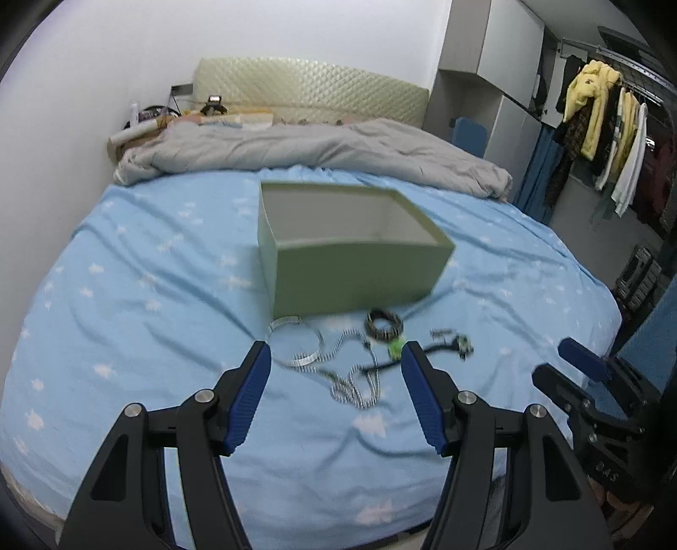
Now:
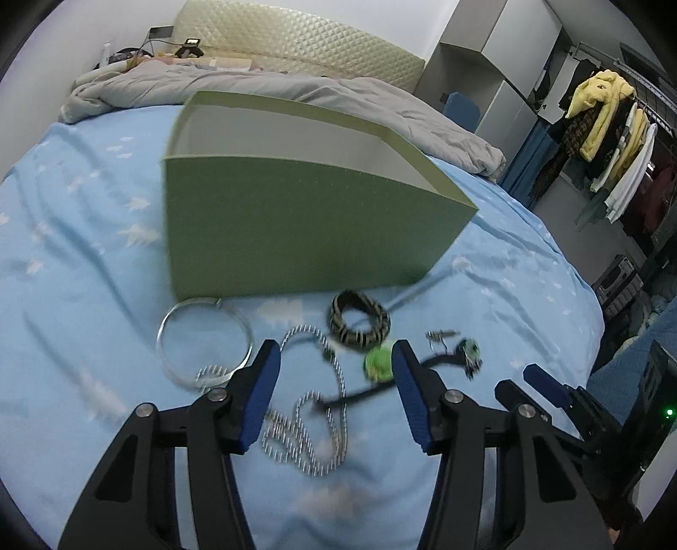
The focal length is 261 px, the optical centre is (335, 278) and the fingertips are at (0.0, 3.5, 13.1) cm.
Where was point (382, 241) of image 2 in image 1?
[393, 277]
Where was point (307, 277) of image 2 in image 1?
[351, 302]
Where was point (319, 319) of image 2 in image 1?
[360, 326]
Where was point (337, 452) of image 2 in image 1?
[374, 396]
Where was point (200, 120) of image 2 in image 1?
[269, 205]
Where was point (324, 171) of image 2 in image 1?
[355, 248]
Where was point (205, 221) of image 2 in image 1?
[296, 278]
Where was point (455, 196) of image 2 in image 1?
[442, 240]
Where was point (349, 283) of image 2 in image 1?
[377, 303]
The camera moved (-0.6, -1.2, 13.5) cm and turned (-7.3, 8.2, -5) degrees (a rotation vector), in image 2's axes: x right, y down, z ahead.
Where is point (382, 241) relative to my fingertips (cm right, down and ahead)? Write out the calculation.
Match in image 1: (393, 277)
Lens distortion: too large to triangulate
Estimated depth ~ 19.3 cm
Right of the camera = (x - centre x) * depth / focal length = (382 - 335) * 19.3 / 261 = 3.5 cm
Down from the camera = (y - centre y) * depth / focal length = (241 - 278) * 19.3 / 261 = -2.7 cm
From the fingertips = (right, down, depth) - fingertips = (3.5, -2.7, 19.3) - (0.0, 3.5, 13.1) = (3.5, -6.2, 6.2) cm
Would the fingertips close on that exact spot? no
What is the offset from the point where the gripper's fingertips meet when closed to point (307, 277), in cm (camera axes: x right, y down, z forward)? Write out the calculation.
Match in image 1: (351, 302)
Lens distortion: small
Without the rotation = (351, 302) rotated by (7.3, -8.2, 5) degrees = (313, 268)
Shift in y = 268 - 277 = -9 px, too small to triangulate
Estimated depth ~ 19.3 cm
Right of the camera = (x - centre x) * depth / focal length = (307 - 335) * 19.3 / 261 = -2.1 cm
Down from the camera = (y - centre y) * depth / focal length = (277 - 278) * 19.3 / 261 = -0.1 cm
From the fingertips = (right, down, depth) - fingertips = (-2.1, -0.1, 19.3) - (0.0, 3.5, 13.1) = (-2.1, -3.6, 6.2) cm
Would the fingertips close on that exact spot? no
